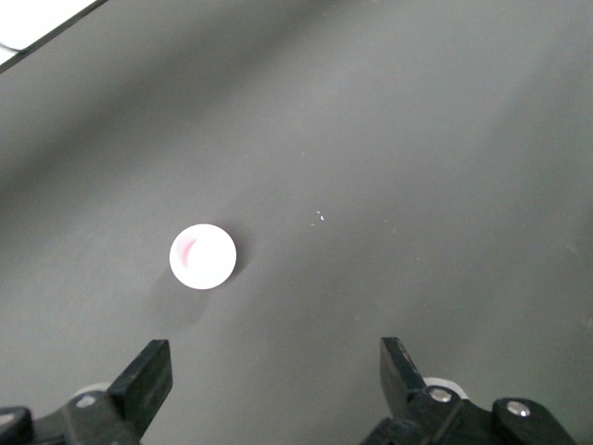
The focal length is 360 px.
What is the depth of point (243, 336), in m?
0.514
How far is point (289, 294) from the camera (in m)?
0.538
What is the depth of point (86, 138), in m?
0.478
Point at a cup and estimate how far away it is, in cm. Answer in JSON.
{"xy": [203, 257], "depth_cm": 49.7}
